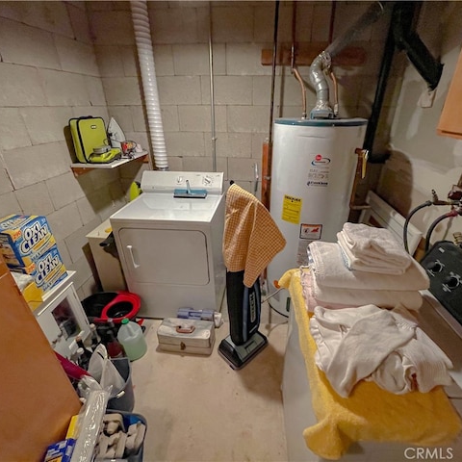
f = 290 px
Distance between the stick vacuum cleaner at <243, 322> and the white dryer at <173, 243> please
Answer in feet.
Somewhere around 2 ft.
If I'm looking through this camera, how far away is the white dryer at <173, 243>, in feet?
6 ft from the camera.
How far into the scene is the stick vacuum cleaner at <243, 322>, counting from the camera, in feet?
Looks like 6 ft.
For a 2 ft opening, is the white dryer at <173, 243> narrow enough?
No
